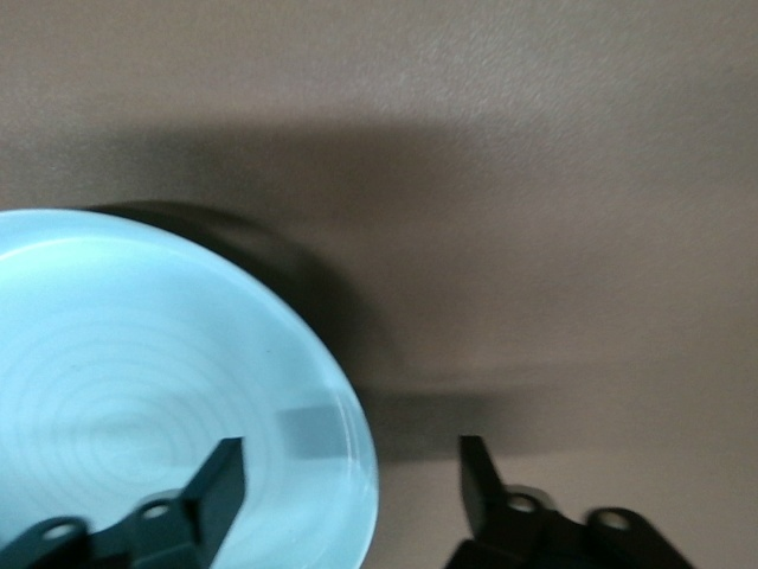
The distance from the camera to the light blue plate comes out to 16 centimetres.
